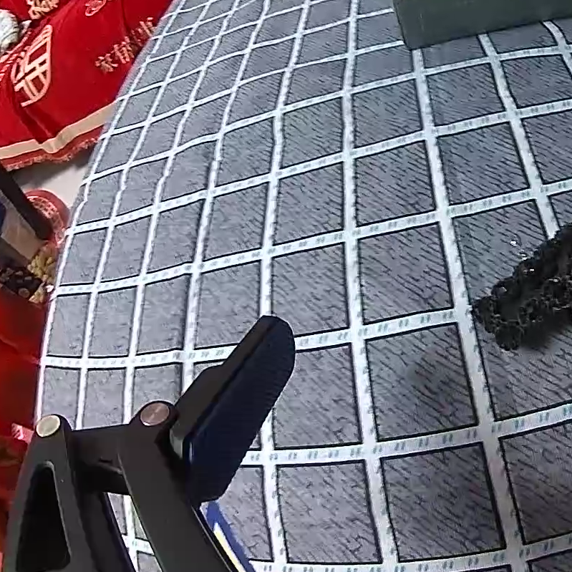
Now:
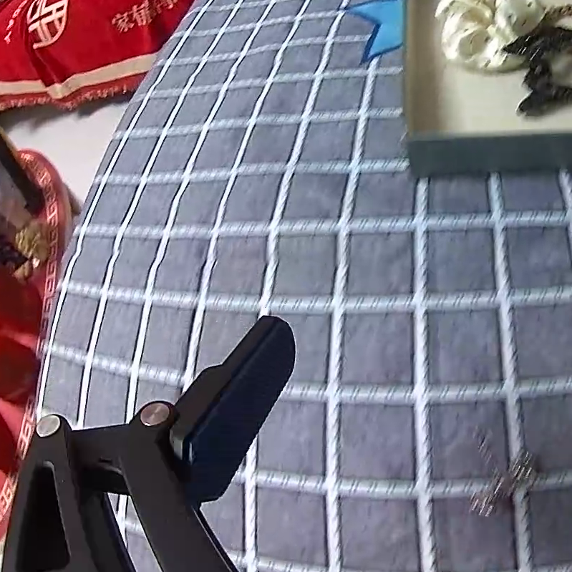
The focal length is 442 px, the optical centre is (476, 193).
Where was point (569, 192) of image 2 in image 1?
[557, 32]
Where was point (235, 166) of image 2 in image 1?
[236, 83]
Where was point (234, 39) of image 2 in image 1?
[222, 4]
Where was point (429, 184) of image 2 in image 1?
[424, 50]
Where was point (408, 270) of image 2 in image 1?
[414, 111]
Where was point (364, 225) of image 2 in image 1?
[366, 86]
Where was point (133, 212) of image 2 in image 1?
[139, 148]
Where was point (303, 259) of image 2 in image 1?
[310, 129]
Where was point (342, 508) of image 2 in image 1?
[371, 356]
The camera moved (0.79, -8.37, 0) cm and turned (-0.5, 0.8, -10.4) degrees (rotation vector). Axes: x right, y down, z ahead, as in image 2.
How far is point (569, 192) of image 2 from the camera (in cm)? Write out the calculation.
Match in image 1: (557, 32)
Lens distortion: too large to triangulate
Depth by eye ≈ 23.7 cm
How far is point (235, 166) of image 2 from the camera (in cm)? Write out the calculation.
Match in image 1: (236, 83)
Lens distortion: too large to triangulate
Depth by eye ≈ 24.5 cm
